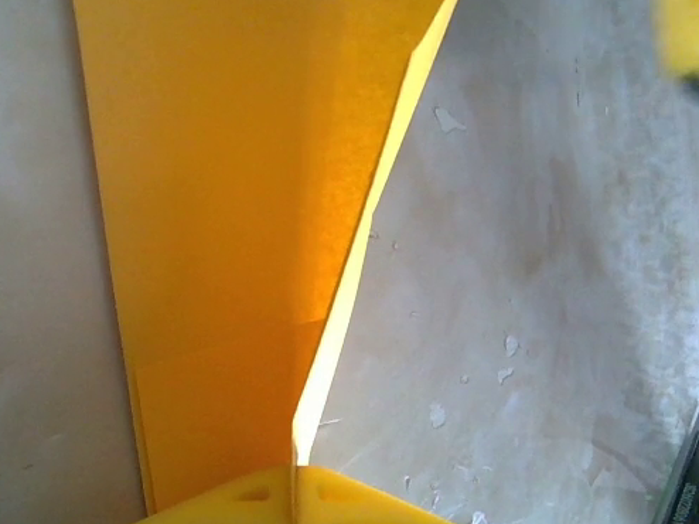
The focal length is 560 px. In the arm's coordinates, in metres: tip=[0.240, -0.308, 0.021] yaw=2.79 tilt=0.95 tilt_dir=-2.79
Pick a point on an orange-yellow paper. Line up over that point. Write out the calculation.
Orange-yellow paper: pixel (256, 75)
Going straight down, the gripper lands at: (262, 487)
Error right in the image ≈ -0.007 m
Error up in the image ≈ 0.072 m
Image right, in the arm's axes = (cos(yaw), sin(yaw)) = (cos(2.79), sin(2.79)) = (-0.939, 0.344)
Image up, in the arm's axes = (-sin(yaw), cos(yaw)) = (-0.344, -0.939)
Move = error right × image right + error up × image up = -0.007 × (-0.939, 0.344) + 0.072 × (-0.344, -0.939) = (-0.018, -0.070) m
Goal = tip + move = (0.240, -0.308) + (-0.018, -0.070) = (0.222, -0.378) m
Distance to move = √((-0.018)² + (-0.070)²) = 0.072 m
Already lined up (within 0.02 m)? 0.072 ≥ 0.02, so no
